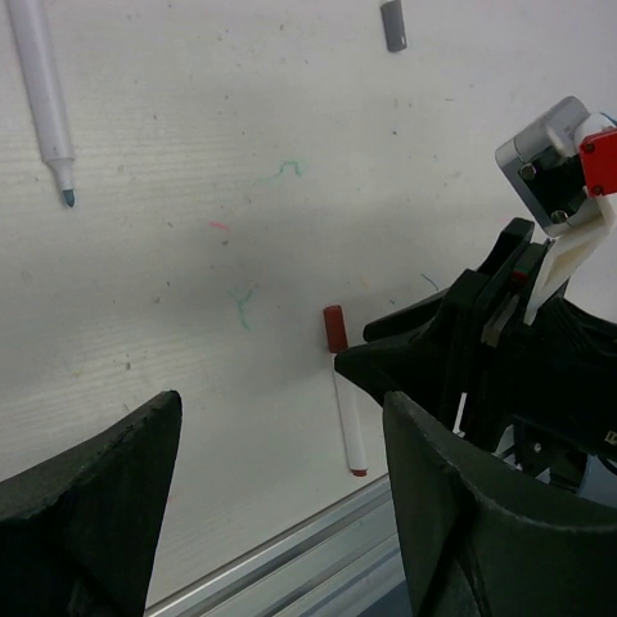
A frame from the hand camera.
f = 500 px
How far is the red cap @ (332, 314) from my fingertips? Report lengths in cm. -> Estimated at 18.4 cm.
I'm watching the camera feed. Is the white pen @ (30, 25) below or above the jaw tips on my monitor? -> The white pen @ (30, 25) appears above the jaw tips in the photo.
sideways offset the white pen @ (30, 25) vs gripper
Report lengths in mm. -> 116 mm to the left or so.
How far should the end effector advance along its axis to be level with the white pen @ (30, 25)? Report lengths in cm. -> 15.8 cm from the fingertips.
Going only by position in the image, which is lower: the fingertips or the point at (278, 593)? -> In the image, the point at (278, 593) appears lower than the fingertips.
